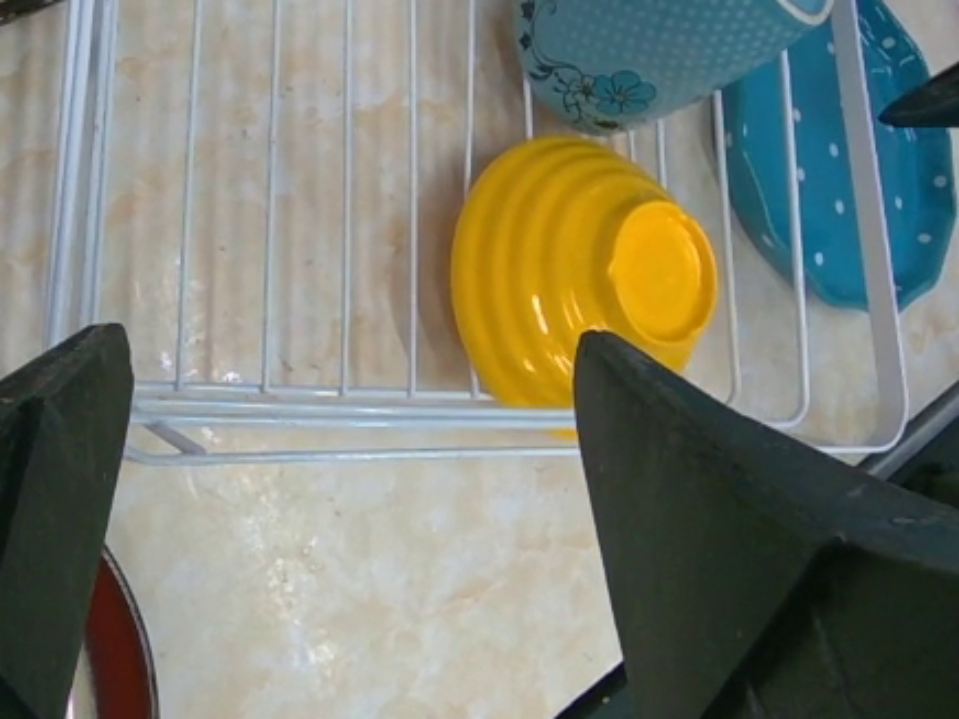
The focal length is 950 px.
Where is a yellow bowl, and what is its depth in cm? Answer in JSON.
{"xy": [579, 245], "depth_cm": 34.5}
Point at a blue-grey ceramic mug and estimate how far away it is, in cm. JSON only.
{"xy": [669, 3], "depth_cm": 34.3}
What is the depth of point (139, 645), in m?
0.288
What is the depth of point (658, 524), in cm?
10.8
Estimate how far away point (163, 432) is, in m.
0.318
